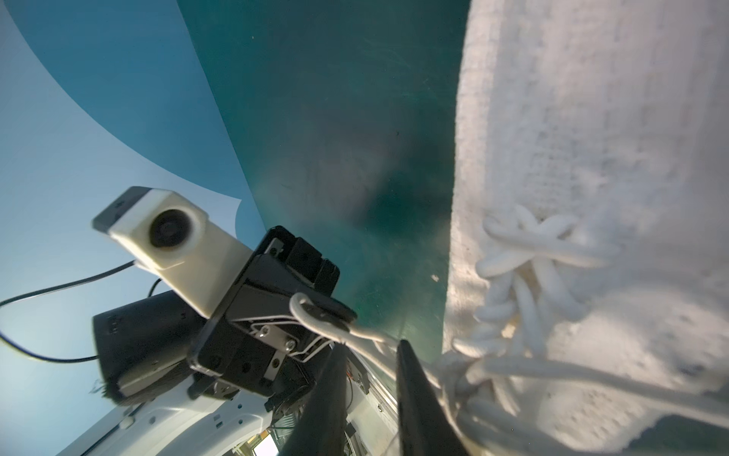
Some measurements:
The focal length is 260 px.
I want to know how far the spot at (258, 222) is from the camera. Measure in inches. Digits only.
25.3
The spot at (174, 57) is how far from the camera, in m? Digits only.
0.449
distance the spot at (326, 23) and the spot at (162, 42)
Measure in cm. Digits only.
45.1
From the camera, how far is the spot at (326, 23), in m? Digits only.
0.163
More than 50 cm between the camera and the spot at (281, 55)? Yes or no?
no
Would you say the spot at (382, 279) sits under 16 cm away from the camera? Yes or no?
no
